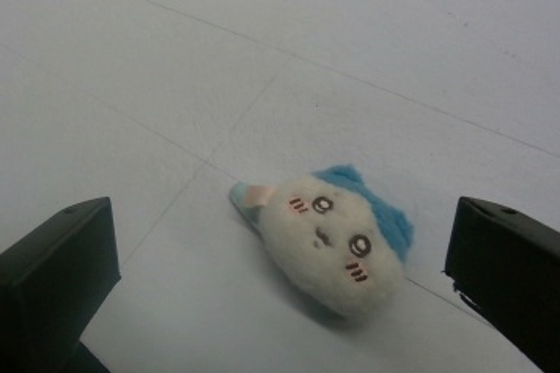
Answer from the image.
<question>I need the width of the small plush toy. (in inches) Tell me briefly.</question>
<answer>Looks like 2.4 inches.</answer>
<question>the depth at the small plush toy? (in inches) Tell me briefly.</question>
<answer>Roughly 5.2 inches from the viewpoint.</answer>
